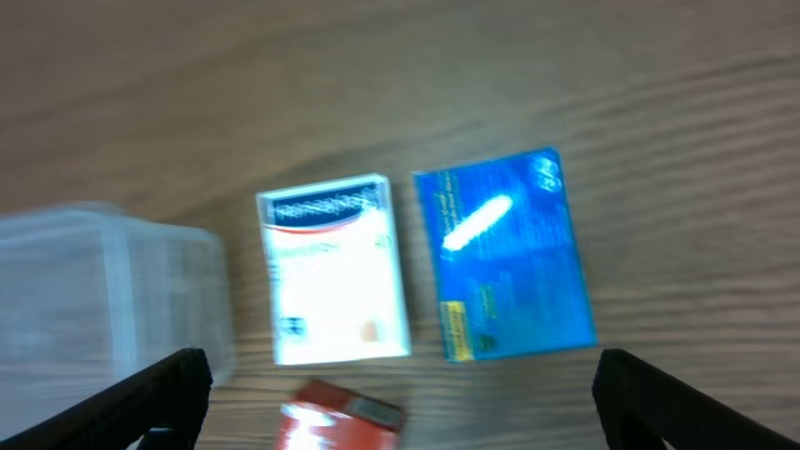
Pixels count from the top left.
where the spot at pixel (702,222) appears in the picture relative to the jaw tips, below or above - above
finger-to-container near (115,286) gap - 7.2 inches
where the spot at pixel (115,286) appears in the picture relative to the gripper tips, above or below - above
